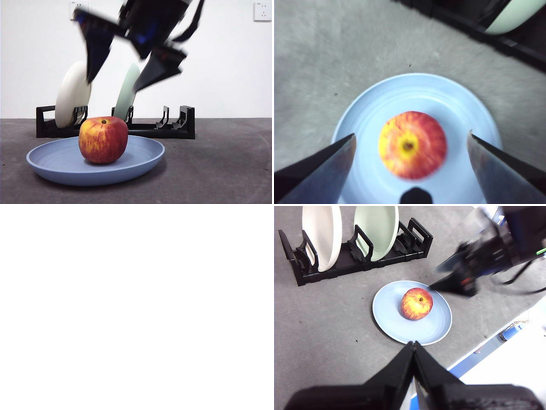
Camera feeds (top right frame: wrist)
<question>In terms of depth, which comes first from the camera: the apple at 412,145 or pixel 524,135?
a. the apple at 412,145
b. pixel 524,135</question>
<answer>a</answer>
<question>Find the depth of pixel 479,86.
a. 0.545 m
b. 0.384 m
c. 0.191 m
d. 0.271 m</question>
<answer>d</answer>
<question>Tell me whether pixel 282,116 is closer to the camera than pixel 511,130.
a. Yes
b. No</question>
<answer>b</answer>
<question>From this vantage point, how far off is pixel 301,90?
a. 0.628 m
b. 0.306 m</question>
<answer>b</answer>
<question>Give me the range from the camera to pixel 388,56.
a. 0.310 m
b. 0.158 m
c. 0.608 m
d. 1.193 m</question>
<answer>a</answer>
